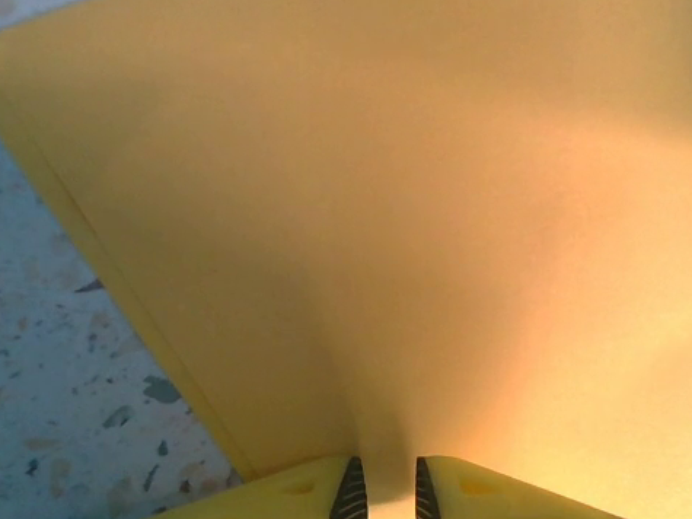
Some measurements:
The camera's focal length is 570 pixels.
Between the paper at x=392, y=188 and pixel x=75, y=145, the distance is 41 mm.
From the look of it, the paper at x=392, y=188 is 83 mm from the camera.
From the look of it, pixel x=75, y=145 is 64 mm from the camera.
The depth of pixel x=169, y=378 is 74 mm.
The z-distance from the camera to pixel x=162, y=104 is 67 mm.
